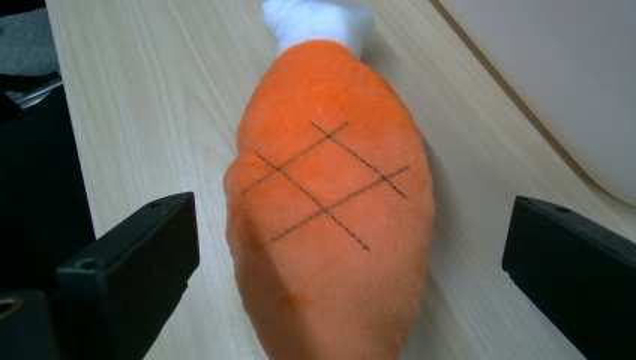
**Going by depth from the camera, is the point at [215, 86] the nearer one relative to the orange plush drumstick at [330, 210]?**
no

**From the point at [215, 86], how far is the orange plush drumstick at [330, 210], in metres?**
about 0.123 metres

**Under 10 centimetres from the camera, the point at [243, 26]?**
no

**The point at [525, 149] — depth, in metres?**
about 0.149 metres

